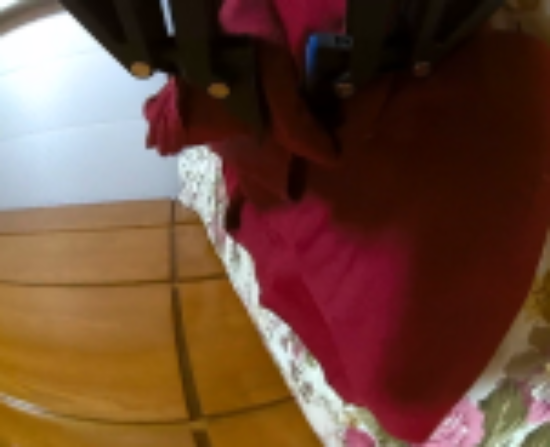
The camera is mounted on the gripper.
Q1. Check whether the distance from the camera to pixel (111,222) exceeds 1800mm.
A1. No.

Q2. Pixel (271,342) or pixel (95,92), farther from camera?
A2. pixel (95,92)

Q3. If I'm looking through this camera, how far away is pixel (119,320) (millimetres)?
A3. 450

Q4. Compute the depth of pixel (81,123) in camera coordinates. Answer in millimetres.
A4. 983

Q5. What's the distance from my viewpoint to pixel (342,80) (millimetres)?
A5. 69

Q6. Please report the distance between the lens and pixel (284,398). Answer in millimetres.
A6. 342

